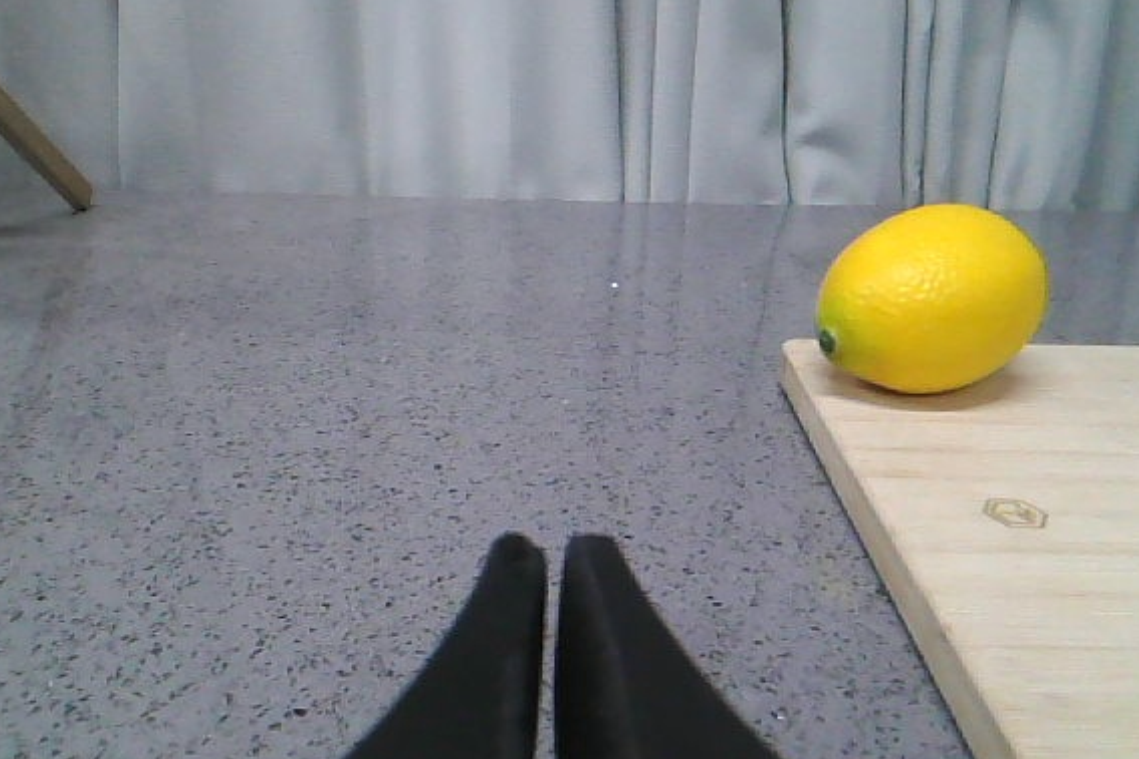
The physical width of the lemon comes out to 80 millimeters.
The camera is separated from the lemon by 337 millimeters.
